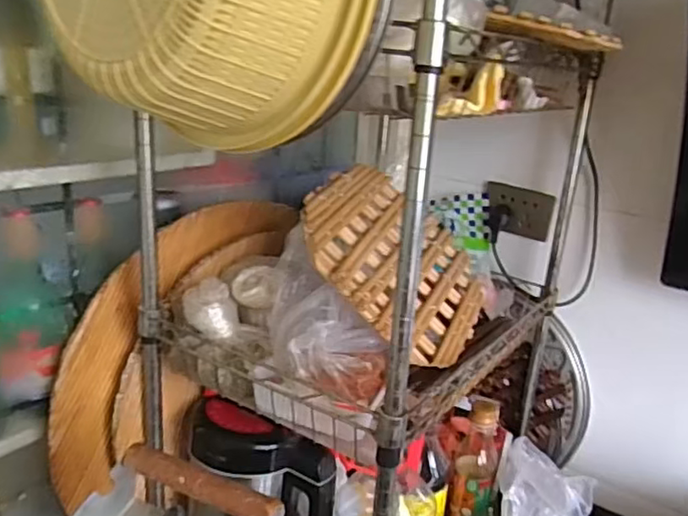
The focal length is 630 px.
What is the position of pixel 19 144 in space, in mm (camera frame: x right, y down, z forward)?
(-331, -116, 685)

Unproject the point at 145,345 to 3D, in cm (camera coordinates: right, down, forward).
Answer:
(-22.6, 10.1, 74.7)

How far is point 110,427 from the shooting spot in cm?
76.6

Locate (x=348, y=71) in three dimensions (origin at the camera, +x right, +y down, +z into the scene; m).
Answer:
(0.005, -0.136, 0.466)

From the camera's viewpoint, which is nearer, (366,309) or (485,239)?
(366,309)

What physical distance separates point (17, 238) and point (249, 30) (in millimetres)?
430

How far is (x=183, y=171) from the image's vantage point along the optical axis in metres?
0.851

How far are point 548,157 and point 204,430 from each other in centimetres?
64.6

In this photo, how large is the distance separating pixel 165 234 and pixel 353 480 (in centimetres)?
39.8

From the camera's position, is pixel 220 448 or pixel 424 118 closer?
pixel 424 118

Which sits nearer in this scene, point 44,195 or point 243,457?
point 44,195

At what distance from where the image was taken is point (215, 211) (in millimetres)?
863

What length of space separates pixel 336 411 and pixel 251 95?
0.995ft

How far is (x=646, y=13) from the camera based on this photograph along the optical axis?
87.5cm

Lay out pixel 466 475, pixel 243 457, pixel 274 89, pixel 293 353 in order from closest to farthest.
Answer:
pixel 274 89 < pixel 293 353 < pixel 243 457 < pixel 466 475

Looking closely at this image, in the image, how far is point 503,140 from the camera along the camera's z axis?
104.3 cm

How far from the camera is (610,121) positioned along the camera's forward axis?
96.3 cm

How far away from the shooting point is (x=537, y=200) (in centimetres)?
98.8

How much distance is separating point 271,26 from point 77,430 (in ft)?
1.787

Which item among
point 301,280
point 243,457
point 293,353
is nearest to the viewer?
point 293,353

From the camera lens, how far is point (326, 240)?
0.694 meters

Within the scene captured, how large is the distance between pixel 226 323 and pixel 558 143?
585 mm

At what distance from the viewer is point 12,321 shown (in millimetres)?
717
